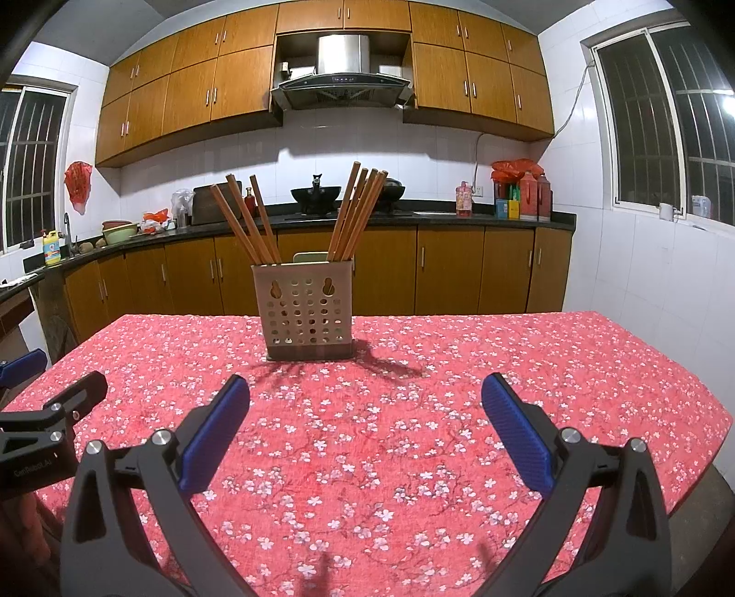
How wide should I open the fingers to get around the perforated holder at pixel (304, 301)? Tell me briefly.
About 12.8 cm, judging by the image.
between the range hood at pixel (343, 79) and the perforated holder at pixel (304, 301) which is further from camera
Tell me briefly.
That would be the range hood.
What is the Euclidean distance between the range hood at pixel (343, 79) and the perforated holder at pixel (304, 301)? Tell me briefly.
About 158.6 cm apart.
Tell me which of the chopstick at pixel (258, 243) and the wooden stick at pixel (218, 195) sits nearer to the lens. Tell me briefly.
The wooden stick is in front.
